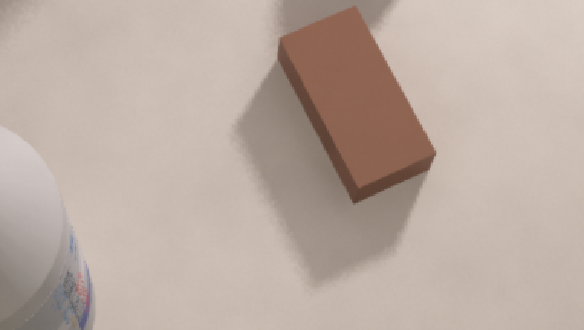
**How far away does the block at x=355, y=104 sit from the point where this was shot (millimetres)?**
521

**Camera-to-spot at pixel x=471, y=89 range (millimetres)?**
547

**In this image, is the spot at pixel x=341, y=101 over 300 mm away from the camera? (yes/no)**
yes

